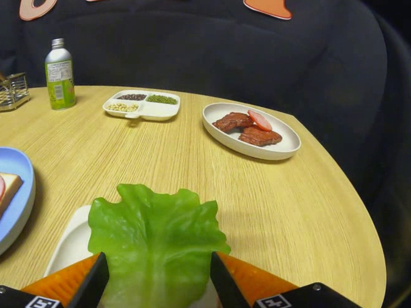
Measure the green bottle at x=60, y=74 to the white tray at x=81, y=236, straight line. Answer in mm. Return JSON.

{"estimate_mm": 401}

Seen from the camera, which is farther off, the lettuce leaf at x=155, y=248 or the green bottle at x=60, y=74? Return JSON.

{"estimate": "green bottle"}

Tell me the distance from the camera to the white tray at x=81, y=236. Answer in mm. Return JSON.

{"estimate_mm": 146}

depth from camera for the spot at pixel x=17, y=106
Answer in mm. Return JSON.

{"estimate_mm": 370}

